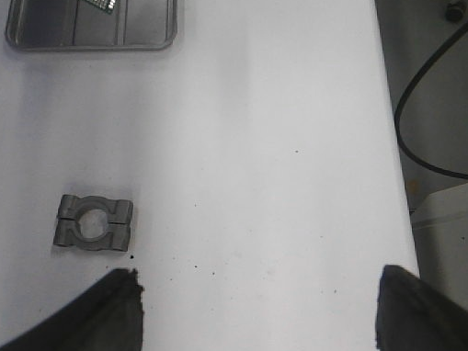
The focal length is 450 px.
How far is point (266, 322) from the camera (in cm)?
32.4
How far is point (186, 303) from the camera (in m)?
0.33
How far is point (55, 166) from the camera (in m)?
0.36
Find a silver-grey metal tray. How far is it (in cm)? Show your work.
Pixel: (45, 21)
Opposite edges: (7, 22), (176, 22)
Size in pixels = 176 − 7 = 169 px
True size ≈ 14.6 cm
Depth = focal length × true size ÷ size in pixels = 450 × 14.6 ÷ 169 = 38.9 cm
